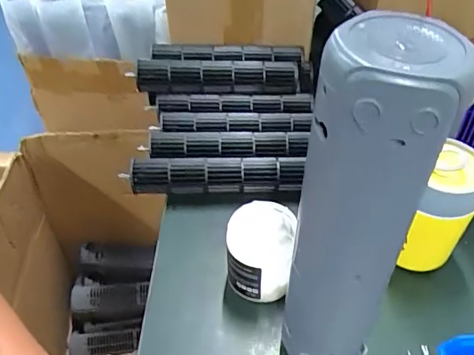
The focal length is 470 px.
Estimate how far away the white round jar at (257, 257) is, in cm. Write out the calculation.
Edge pixels: (261, 200), (261, 302)
Real span ≈ 10.9 cm
Apparent span = 302 - 200 = 102 px
Distance = focal length × real span / apparent span = 470 × 10.9 / 102 = 50.2 cm
